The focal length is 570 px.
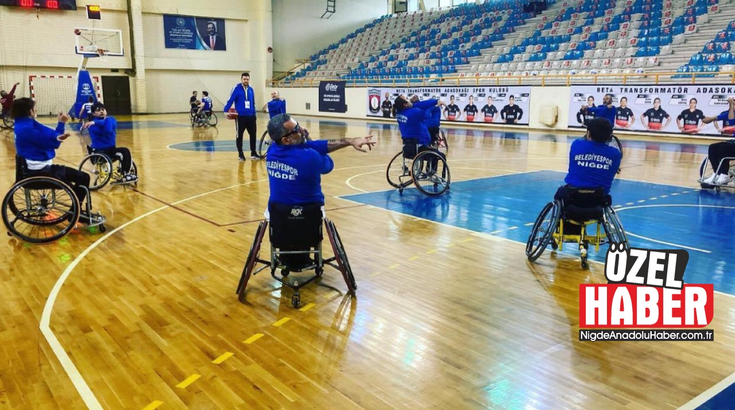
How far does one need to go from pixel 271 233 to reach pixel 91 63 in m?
25.9

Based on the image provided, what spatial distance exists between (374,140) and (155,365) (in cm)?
221

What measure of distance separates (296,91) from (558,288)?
1077 inches

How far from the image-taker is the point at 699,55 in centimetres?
1730

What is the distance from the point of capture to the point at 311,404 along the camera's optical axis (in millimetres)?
2775

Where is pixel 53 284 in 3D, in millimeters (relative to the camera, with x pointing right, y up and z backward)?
(-2447, -619, -4445)

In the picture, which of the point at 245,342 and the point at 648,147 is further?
the point at 648,147

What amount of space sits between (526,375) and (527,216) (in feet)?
13.0

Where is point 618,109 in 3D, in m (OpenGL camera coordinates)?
(7.73, 2.94, -17.56)

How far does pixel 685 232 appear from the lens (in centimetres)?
605

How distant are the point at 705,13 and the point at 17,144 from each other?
21.4 metres

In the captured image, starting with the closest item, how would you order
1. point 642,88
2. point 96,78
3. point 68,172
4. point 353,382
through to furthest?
point 353,382, point 68,172, point 642,88, point 96,78

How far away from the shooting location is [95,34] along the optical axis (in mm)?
25781

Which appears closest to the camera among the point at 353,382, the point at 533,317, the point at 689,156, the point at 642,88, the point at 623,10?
the point at 353,382

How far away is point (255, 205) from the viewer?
7.41 metres

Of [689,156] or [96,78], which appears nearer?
[689,156]

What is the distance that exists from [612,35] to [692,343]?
1997cm

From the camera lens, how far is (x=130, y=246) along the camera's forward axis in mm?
5559

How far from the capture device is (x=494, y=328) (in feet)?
12.0

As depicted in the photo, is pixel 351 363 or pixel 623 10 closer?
pixel 351 363

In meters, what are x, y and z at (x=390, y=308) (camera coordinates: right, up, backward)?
(0.16, -0.72, -3.99)

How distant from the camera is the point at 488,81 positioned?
22.2 m

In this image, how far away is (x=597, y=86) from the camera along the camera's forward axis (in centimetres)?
1808
